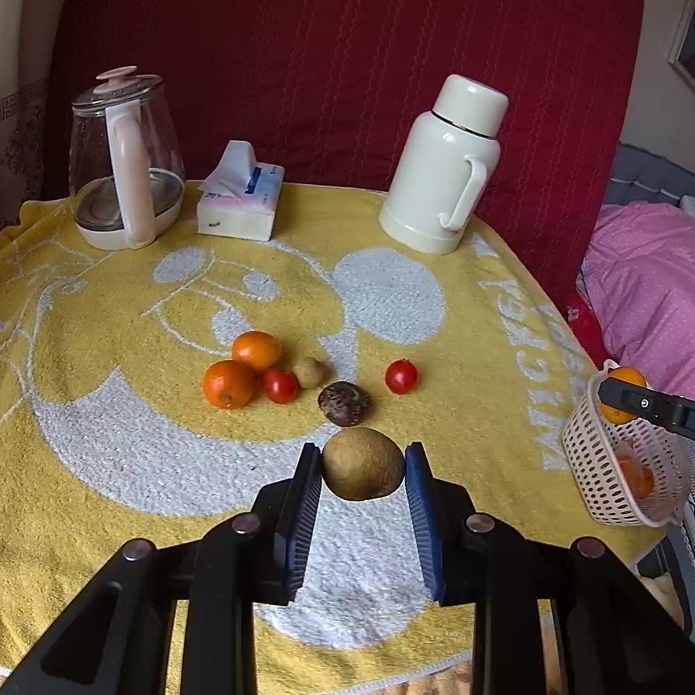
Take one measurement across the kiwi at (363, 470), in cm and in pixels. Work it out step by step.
True size ≈ 2.5 cm
Endpoints: (360, 427), (366, 499)
Size in pixels = √((366 − 360)² + (499 − 427)²) = 72 px
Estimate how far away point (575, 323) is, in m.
1.277
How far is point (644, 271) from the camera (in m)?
1.005
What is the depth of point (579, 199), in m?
1.020
